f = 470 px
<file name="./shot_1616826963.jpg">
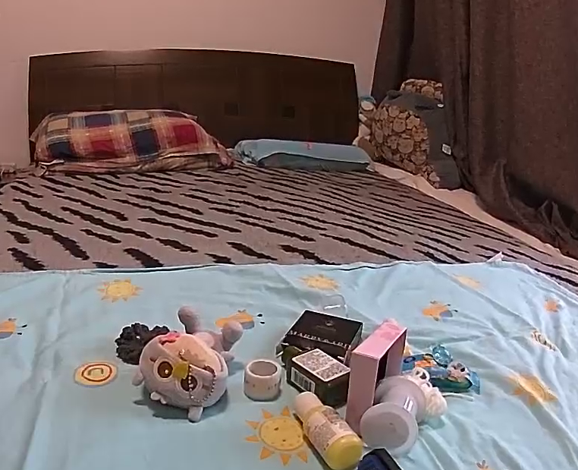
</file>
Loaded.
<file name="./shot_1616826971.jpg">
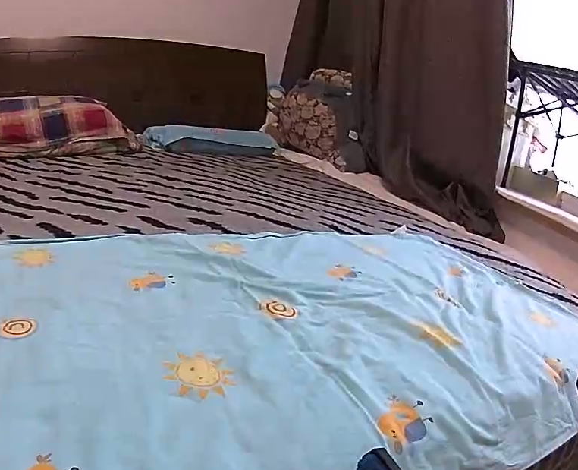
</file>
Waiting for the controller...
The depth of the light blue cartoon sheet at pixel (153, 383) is 14.0 inches.
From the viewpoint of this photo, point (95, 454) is 10.4 inches away.
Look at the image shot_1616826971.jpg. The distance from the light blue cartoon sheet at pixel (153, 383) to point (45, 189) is 33.9 inches.
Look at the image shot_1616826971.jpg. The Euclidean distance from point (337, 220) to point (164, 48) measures 53.9 inches.
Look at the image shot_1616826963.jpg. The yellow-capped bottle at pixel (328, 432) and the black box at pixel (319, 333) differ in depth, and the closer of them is the yellow-capped bottle.
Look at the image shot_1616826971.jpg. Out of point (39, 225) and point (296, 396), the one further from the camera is point (39, 225).
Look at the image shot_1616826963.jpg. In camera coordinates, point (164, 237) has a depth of 34.4 inches.
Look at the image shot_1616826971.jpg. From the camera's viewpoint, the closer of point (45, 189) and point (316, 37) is point (45, 189).
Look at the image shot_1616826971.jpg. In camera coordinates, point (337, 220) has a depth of 42.4 inches.
